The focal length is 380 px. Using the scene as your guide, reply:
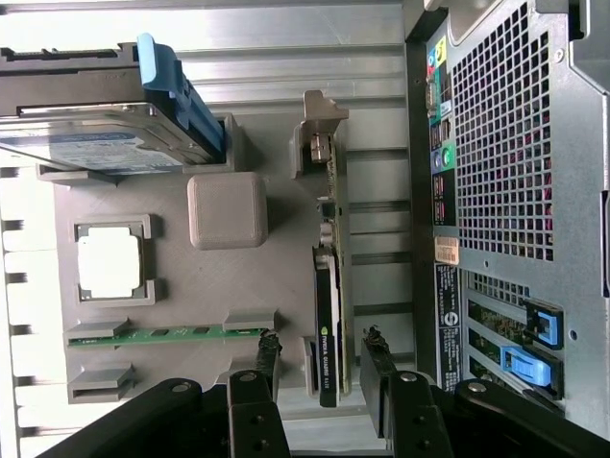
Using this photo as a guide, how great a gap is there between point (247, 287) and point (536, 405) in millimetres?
218

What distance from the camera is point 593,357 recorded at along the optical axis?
0.432 ft

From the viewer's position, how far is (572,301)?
141 mm

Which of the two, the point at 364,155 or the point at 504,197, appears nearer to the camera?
the point at 504,197

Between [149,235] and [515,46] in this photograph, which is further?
[149,235]

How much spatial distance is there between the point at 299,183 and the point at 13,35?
9.46 inches

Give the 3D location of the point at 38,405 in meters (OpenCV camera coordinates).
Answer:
(-0.206, 0.137, 0.287)

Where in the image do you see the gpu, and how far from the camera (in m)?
(327,310), 0.210 m

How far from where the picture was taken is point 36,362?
0.29 metres

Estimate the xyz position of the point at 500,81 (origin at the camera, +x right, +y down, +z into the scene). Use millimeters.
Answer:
(95, -72, 183)

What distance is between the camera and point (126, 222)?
0.879 ft

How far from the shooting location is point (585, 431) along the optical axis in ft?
0.26

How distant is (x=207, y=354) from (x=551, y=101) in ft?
0.86

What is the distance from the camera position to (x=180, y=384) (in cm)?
9.9

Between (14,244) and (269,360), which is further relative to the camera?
(14,244)

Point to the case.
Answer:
[497, 142]

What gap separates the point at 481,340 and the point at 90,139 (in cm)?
25.5

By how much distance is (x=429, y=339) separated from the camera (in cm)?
28.2

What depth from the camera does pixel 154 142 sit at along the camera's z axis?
0.18m
